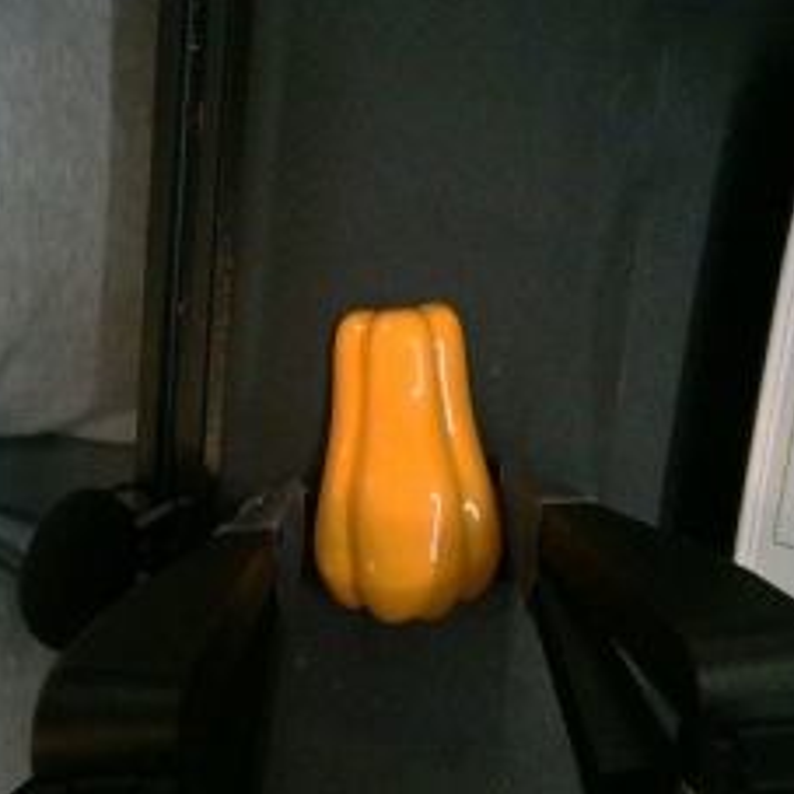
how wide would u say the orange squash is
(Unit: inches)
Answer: approx. 1.6 in
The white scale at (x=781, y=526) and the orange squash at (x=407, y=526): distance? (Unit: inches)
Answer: approx. 3.5 in
